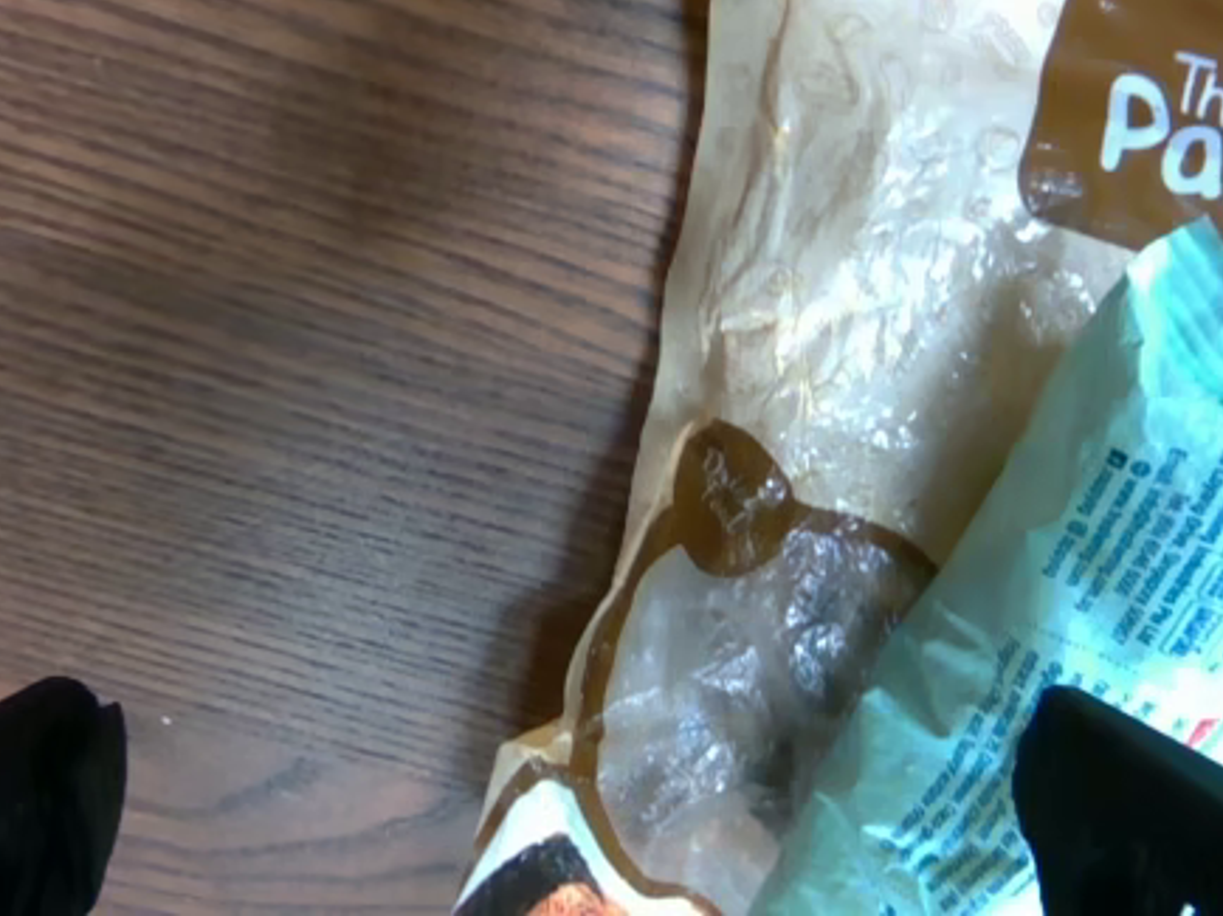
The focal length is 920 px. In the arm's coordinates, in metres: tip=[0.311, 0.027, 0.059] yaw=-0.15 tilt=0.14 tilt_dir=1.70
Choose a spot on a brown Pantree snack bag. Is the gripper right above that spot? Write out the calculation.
Brown Pantree snack bag: at (1027, 83)
Going straight down, the gripper lands at: (554, 481)
Error right in the image ≈ 0.058 m
Error up in the image ≈ 0.065 m
Image right, in the arm's axes = (cos(yaw), sin(yaw)) = (cos(-0.15), sin(-0.15)) = (0.989, -0.149)
Image up, in the arm's axes = (-sin(yaw), cos(yaw)) = (0.149, 0.989)
Move = error right × image right + error up × image up = 0.058 × (0.989, -0.149) + 0.065 × (0.149, 0.989) = (0.067, 0.056) m
Target = tip + move = (0.311, 0.027) + (0.067, 0.056) = (0.378, 0.083) m
Distance to move = √(0.067² + 0.056²) = 0.087 m
Lined up (within 0.02 m)? 0.087 ≥ 0.02, so no
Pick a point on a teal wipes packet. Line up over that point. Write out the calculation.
Teal wipes packet: at (1190, 573)
Going straight down, the gripper lands at: (554, 481)
Error right in the image ≈ 0.068 m
Error up in the image ≈ 0.016 m (measured parallel to the ground, though from here the point appears below the landing spot)
Image right, in the arm's axes = (cos(yaw), sin(yaw)) = (cos(-0.15), sin(-0.15)) = (0.989, -0.149)
Image up, in the arm's axes = (-sin(yaw), cos(yaw)) = (0.149, 0.989)
Move = error right × image right + error up × image up = 0.068 × (0.989, -0.149) + 0.016 × (0.149, 0.989) = (0.070, 0.006) m
Target = tip + move = (0.311, 0.027) + (0.070, 0.006) = (0.381, 0.033) m
Distance to move = √(0.070² + 0.006²) = 0.070 m
Lined up before moving (within 0.02 m)? 0.070 ≥ 0.02, so no
